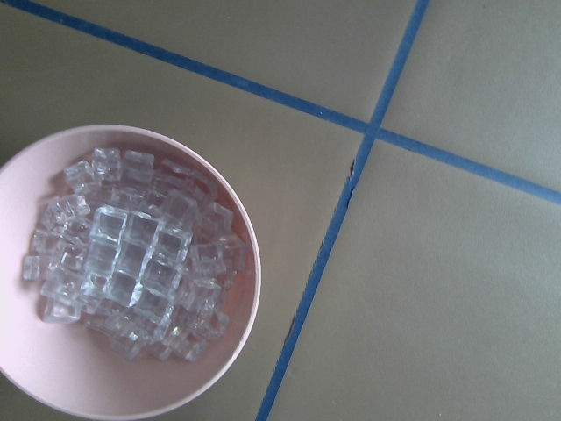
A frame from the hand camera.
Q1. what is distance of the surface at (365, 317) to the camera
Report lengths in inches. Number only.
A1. 14.4

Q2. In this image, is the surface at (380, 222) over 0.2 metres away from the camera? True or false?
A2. True.

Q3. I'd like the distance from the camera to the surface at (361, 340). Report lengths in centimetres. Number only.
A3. 36.7

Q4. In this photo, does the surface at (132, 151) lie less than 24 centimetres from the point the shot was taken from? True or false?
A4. False.

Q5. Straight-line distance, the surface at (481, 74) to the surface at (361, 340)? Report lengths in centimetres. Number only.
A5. 25.8

